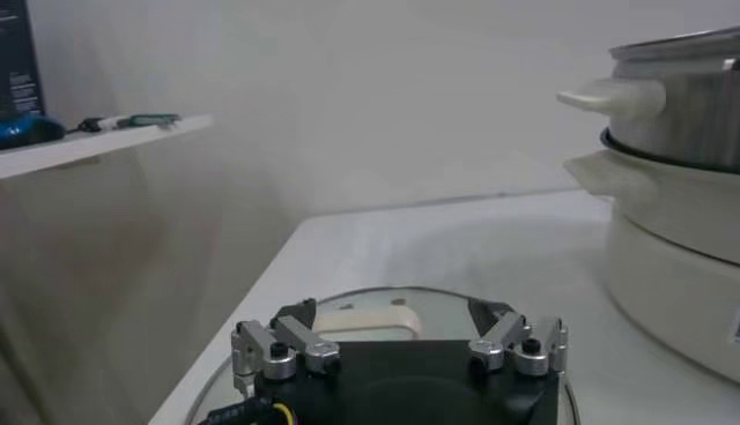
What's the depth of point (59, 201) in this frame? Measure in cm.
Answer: 78.2 cm.
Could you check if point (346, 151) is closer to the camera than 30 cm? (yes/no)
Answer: No.
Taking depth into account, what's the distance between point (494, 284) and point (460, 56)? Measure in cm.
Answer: 37.6 cm.
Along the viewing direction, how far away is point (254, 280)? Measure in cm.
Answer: 79.1 cm.
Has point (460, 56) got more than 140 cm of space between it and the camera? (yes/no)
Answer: No.
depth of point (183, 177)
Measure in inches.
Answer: 28.8 in.
